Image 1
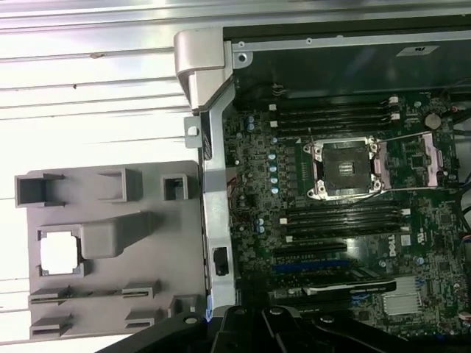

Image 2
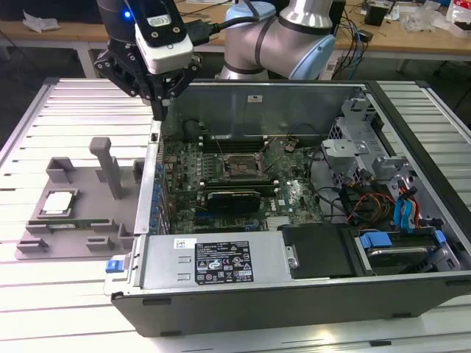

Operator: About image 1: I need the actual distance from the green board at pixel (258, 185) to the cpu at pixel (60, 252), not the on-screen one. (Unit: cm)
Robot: About 25.2 cm.
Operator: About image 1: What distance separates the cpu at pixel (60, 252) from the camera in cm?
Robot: About 34.6 cm.
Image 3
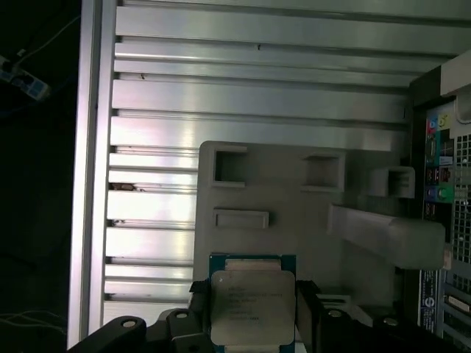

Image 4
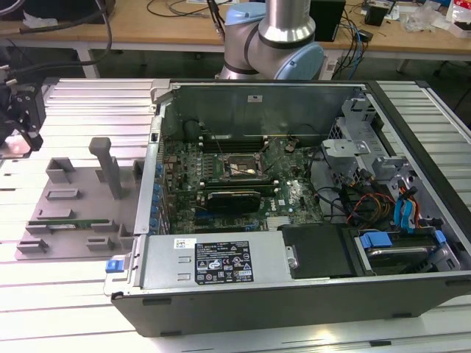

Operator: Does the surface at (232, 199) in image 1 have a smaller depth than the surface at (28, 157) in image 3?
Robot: Yes.
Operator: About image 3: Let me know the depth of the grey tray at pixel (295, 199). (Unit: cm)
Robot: About 30.9 cm.
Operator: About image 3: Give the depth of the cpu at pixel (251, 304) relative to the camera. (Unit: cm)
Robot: About 14.1 cm.
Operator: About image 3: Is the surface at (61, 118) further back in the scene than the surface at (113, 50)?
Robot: Yes.
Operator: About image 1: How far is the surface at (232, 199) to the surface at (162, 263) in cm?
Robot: About 11.9 cm.
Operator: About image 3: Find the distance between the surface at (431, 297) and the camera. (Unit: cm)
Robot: About 30.1 cm.
